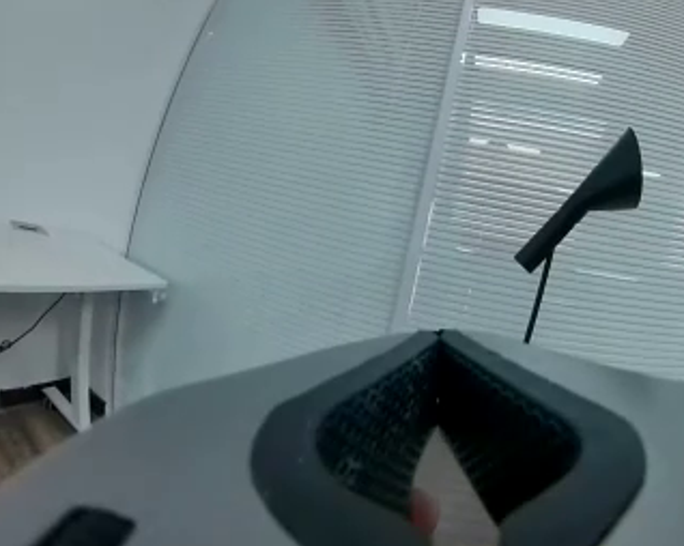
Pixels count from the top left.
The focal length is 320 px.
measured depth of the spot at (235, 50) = 103.0 cm
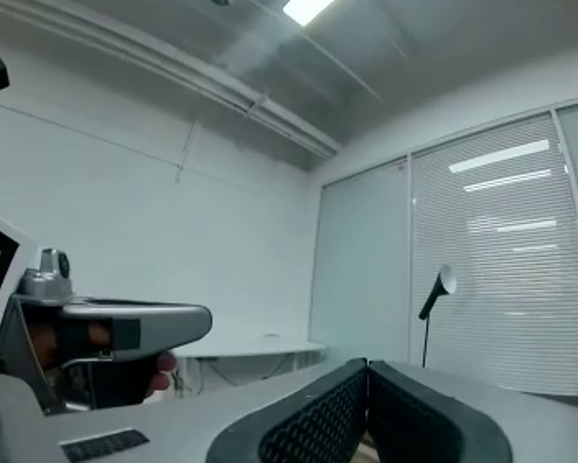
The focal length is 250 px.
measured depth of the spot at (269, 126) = 228.2 cm
